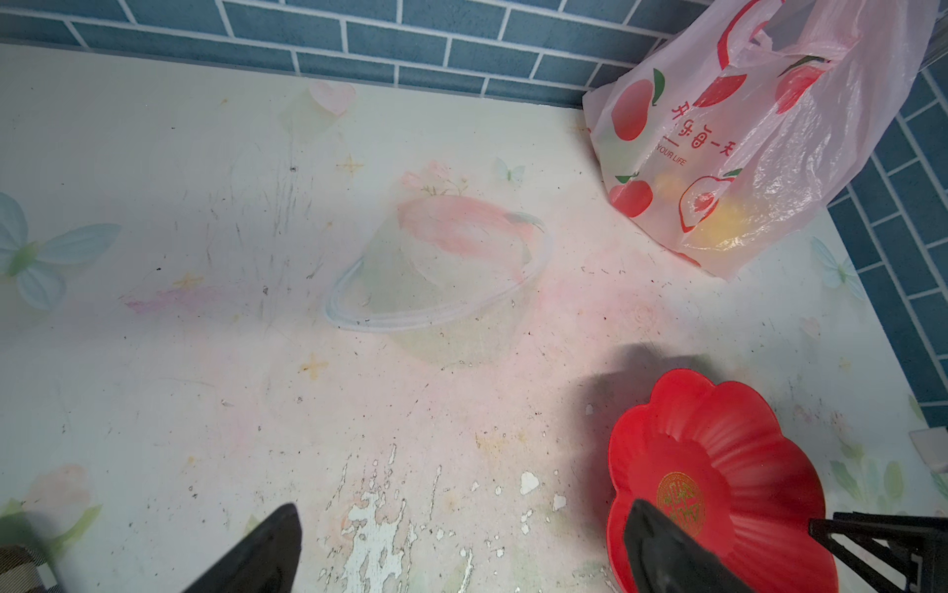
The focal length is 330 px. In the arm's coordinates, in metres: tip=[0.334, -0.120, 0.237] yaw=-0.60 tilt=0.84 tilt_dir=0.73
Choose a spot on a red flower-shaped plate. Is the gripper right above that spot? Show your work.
Red flower-shaped plate: pixel (702, 455)
Where the gripper would land: (399, 462)
Gap right in the picture: about 0.331 m
Gap up in the picture: about 0.002 m
Picture right, in the arm's axes = (cos(yaw), sin(yaw)) = (cos(-0.60), sin(-0.60)) = (0.825, -0.565)
Picture up, in the arm's axes = (-sin(yaw), cos(yaw)) = (0.565, 0.825)
Move = gap right * picture right + gap up * picture up = 0.331 * (0.825, -0.565) + 0.002 * (0.565, 0.825) = (0.274, -0.185) m
New position = tip + move = (0.334, -0.120) + (0.274, -0.185) = (0.608, -0.305) m
Length of the move = sqrt(0.274^2 + (-0.185)^2) = 0.331 m
Lined up (within 0.02 m)? 0.331 >= 0.02, so no
